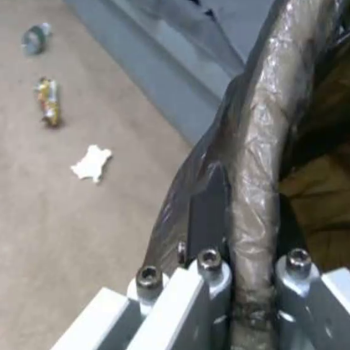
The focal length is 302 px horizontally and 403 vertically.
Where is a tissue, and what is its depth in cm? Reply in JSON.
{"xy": [92, 162], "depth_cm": 80.5}
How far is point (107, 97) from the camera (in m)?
1.01
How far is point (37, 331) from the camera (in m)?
0.53
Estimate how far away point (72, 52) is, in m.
1.16
